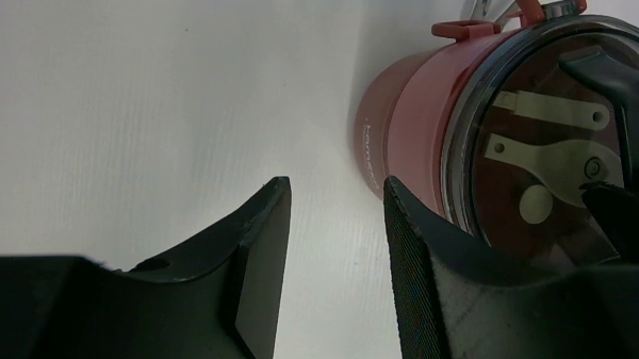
Need depth of the lid at pixel 546,134 from the camera. I need it in centimeters.
20.9
The lid at pixel 546,134 sideways from the fingers: how far (centimeters)? Count left as positive.
-10.8
